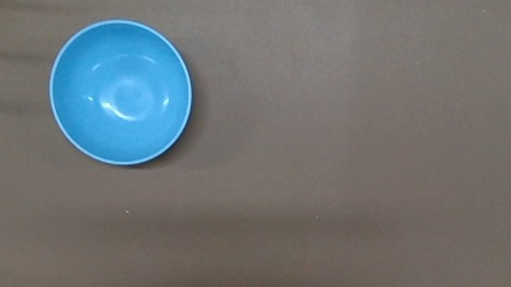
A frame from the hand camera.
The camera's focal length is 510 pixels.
Any idea how wide the blue bowl at <122, 95> is in centimetres? Round it.
Answer:
13
Camera-to-blue bowl at <122, 95> range in centimetres? Round it.
Answer:
52
